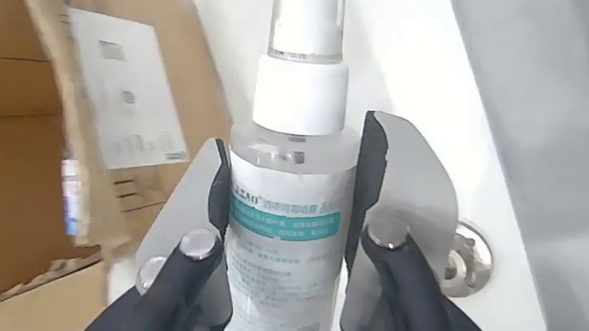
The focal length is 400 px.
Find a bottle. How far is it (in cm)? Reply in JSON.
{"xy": [295, 158], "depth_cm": 10.5}
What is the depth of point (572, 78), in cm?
72.6
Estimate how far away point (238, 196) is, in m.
0.110
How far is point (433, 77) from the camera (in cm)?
28.0
